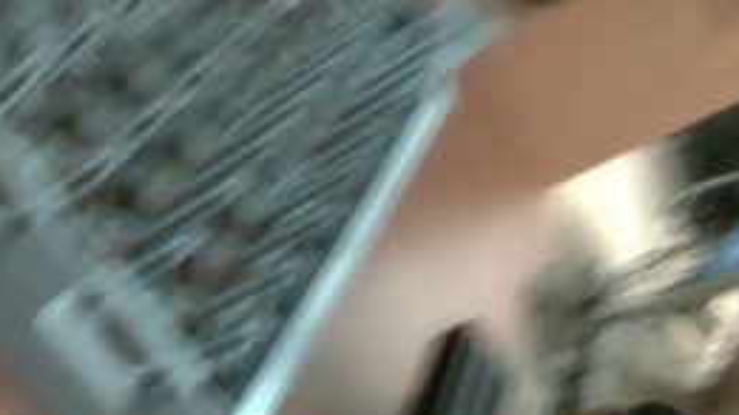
If you measured from the camera, would the surface at column 203, row 78 or the surface at column 109, row 123 be closer?
Answer: The surface at column 109, row 123
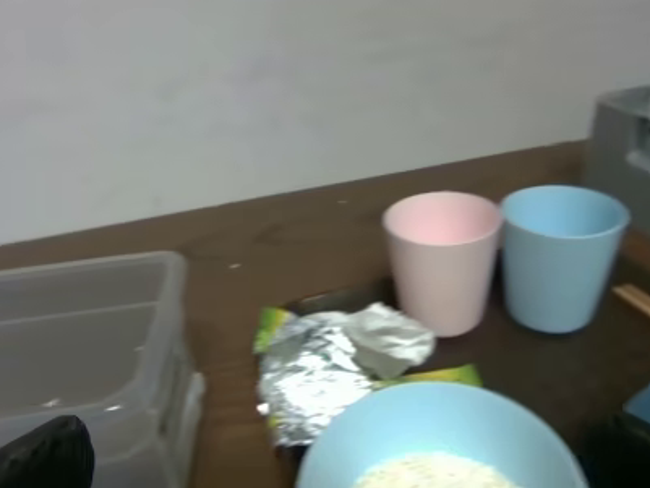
If you measured from the camera, would the surface at column 164, row 402 or the surface at column 214, row 227 be closer?
Answer: The surface at column 164, row 402
